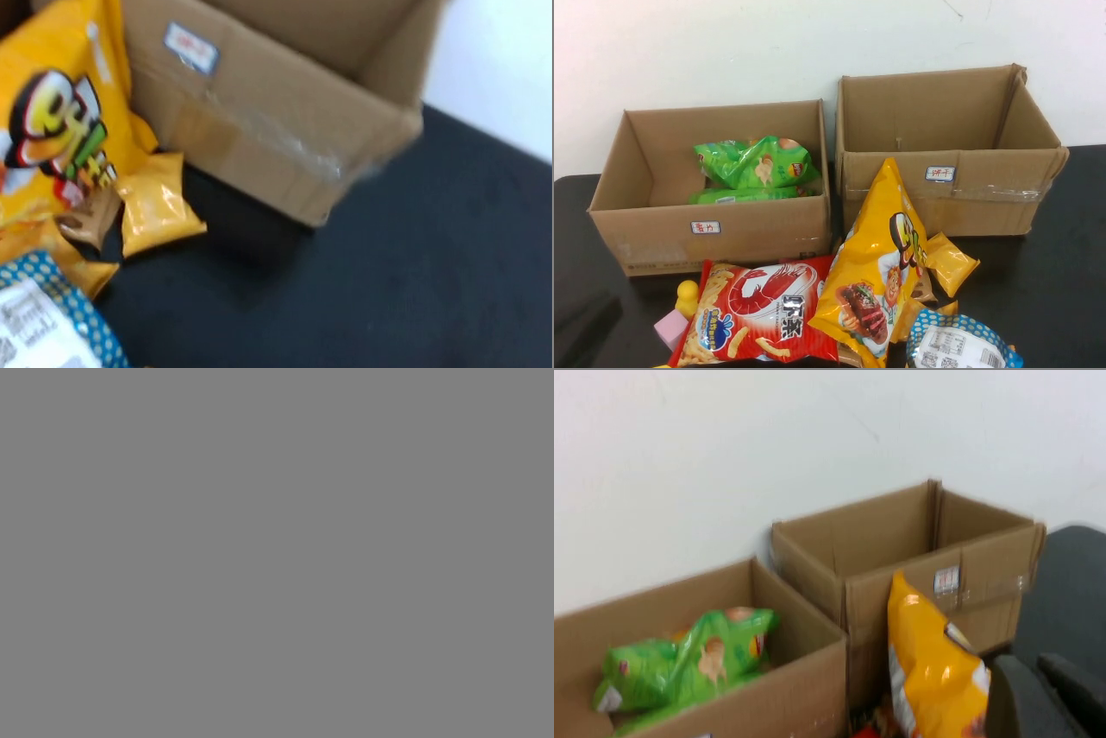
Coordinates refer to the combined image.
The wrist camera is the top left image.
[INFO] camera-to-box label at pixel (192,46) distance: 18 in
